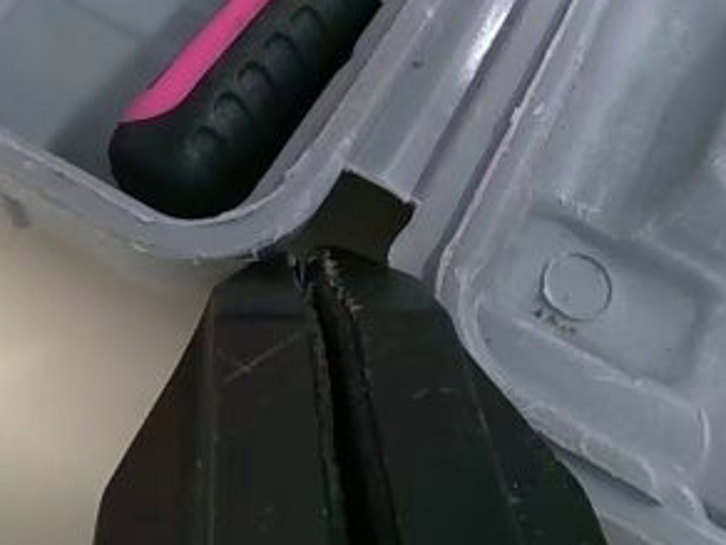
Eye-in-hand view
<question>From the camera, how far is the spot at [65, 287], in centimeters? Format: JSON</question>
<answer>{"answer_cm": 10.0}</answer>
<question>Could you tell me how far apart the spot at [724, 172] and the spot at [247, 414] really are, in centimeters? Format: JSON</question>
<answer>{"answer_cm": 7.0}</answer>
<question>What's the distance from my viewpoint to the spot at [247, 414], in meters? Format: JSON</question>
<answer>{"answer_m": 0.065}</answer>
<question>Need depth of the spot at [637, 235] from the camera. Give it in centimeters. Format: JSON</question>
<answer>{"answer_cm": 11.5}</answer>
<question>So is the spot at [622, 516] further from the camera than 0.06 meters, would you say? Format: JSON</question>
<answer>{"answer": true}</answer>
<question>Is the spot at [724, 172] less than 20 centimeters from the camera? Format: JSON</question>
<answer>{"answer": true}</answer>
